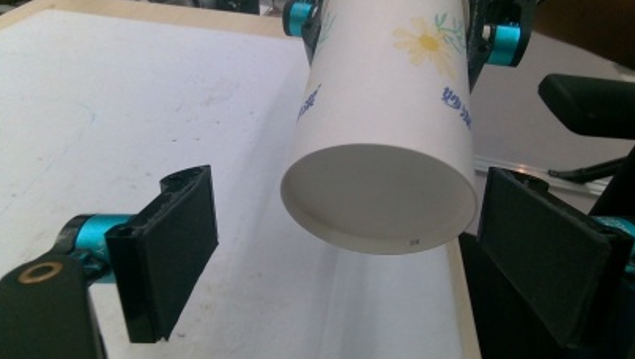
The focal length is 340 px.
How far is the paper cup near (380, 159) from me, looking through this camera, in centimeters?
8.0 cm from the camera.
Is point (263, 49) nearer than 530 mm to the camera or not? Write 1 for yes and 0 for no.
1
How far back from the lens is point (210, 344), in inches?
Looks like 7.1 in.
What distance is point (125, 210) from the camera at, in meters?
It's 0.237 m away.
